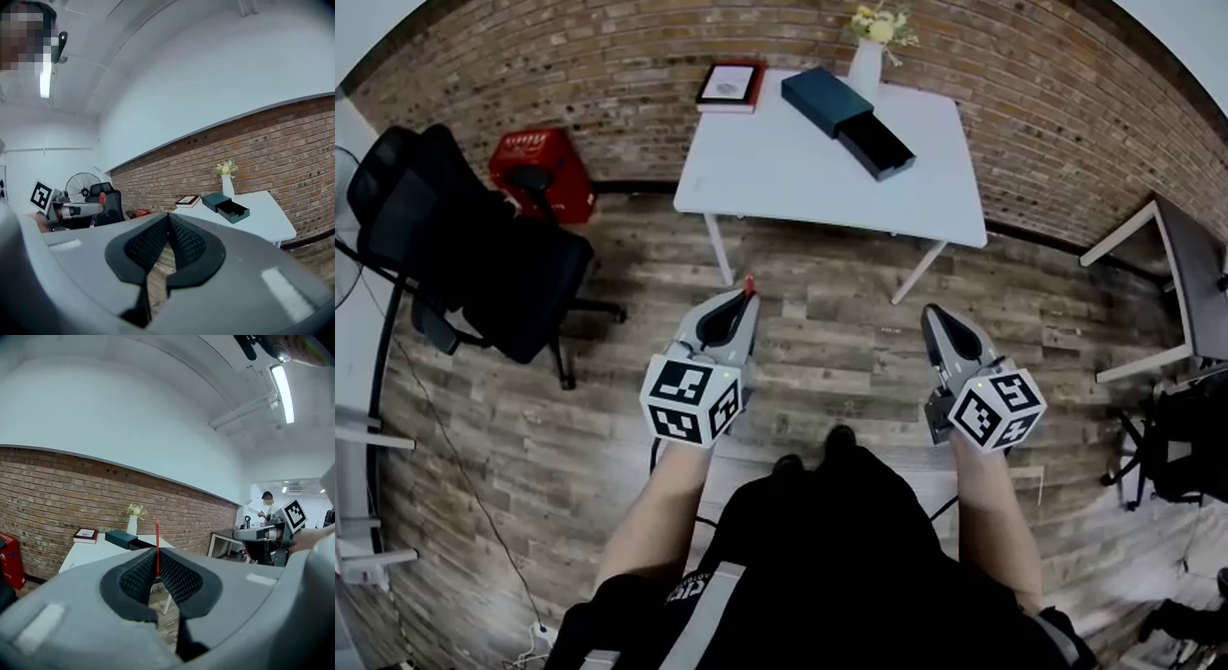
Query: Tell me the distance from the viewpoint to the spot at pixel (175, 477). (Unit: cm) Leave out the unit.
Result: 112.7
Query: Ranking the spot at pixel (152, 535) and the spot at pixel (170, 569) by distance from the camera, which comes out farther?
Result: spot at pixel (152, 535)
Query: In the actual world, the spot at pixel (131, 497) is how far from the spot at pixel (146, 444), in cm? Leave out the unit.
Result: 57.9
